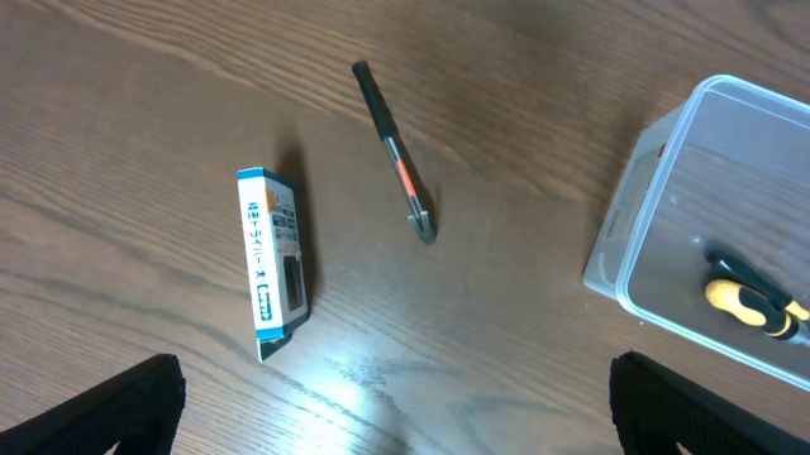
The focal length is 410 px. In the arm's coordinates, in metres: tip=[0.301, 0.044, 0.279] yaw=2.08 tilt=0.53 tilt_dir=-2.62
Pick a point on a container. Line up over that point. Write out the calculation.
Container: at (713, 188)
Spot straight below the gripper: (408, 288)
Error right in the picture ≈ 0.289 m
Error up in the picture ≈ 0.097 m
Picture right, in the arm's axes = (cos(yaw), sin(yaw)) = (cos(2.08), sin(2.08)) = (-0.487, 0.873)
Picture up, in the arm's axes = (-sin(yaw), cos(yaw)) = (-0.873, -0.487)
Move = error right × picture right + error up × picture up = 0.289 × (-0.487, 0.873) + 0.097 × (-0.873, -0.487) = (-0.225, 0.205) m
Target = tip + move = (0.301, 0.044) + (-0.225, 0.205) = (0.076, 0.249) m
Length of the move = √((-0.225)² + 0.205²) = 0.304 m
Lined up already (within 0.02 m)? 0.304 ≥ 0.02, so no
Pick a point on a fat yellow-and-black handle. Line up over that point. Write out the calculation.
Fat yellow-and-black handle: at (732, 297)
Spot straight below the gripper: (408, 288)
Error right in the picture ≈ 0.281 m
Error up in the picture ≈ -0.003 m
Picture right, in the arm's axes = (cos(yaw), sin(yaw)) = (cos(2.08), sin(2.08)) = (-0.487, 0.873)
Picture up, in the arm's axes = (-sin(yaw), cos(yaw)) = (-0.873, -0.487)
Move = error right × picture right + error up × picture up = 0.281 × (-0.487, 0.873) + (-0.003) × (-0.873, -0.487) = (-0.134, 0.247) m
Target = tip + move = (0.301, 0.044) + (-0.134, 0.247) = (0.167, 0.291) m
Length of the move = √((-0.134)² + 0.247²) = 0.281 m
Lined up already (within 0.02 m)? 0.281 ≥ 0.02, so no
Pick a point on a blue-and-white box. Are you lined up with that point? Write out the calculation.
Blue-and-white box: at (266, 188)
Spot straight below the gripper: (408, 288)
Error right in the picture ≈ -0.110 m
Error up in the picture ≈ 0.081 m
Picture right, in the arm's axes = (cos(yaw), sin(yaw)) = (cos(2.08), sin(2.08)) = (-0.487, 0.873)
Picture up, in the arm's axes = (-sin(yaw), cos(yaw)) = (-0.873, -0.487)
Move = error right × picture right + error up × picture up = -0.110 × (-0.487, 0.873) + 0.081 × (-0.873, -0.487) = (-0.017, -0.135) m
Target = tip + move = (0.301, 0.044) + (-0.017, -0.135) = (0.284, -0.091) m
Length of the move = √((-0.017)² + (-0.135)²) = 0.136 m
Lined up (within 0.02 m)? 0.136 ≥ 0.02, so no
